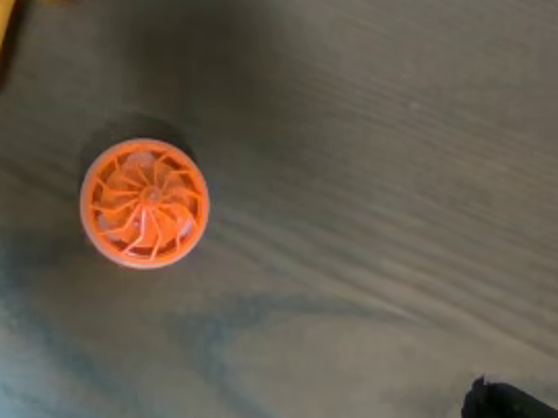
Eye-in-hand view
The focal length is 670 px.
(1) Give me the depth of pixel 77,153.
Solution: Approximately 27.6 centimeters.
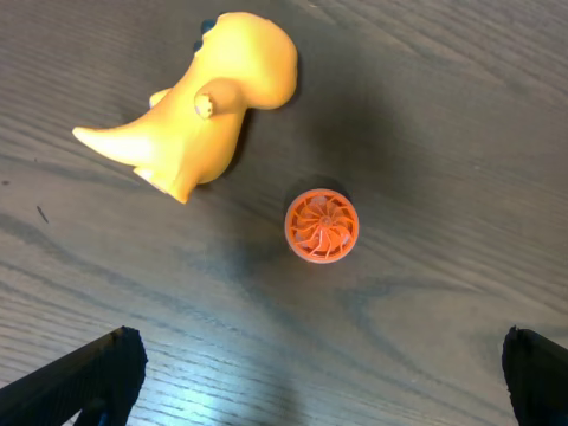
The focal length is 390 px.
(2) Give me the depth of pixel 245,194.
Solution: Approximately 28.9 centimeters.
